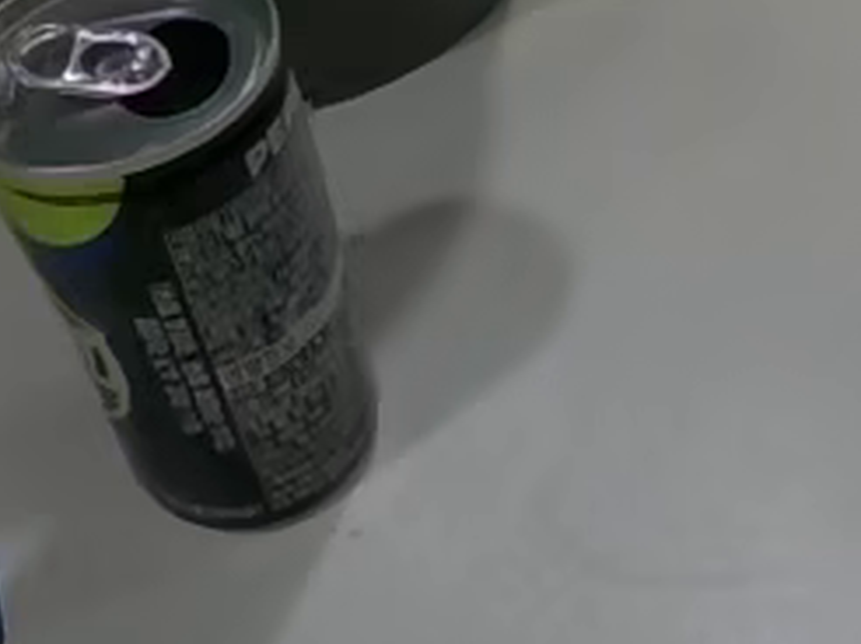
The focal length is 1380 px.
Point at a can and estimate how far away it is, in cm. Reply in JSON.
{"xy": [162, 159], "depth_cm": 20.2}
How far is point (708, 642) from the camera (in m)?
0.249
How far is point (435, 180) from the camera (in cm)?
33.5
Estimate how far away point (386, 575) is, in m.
0.263
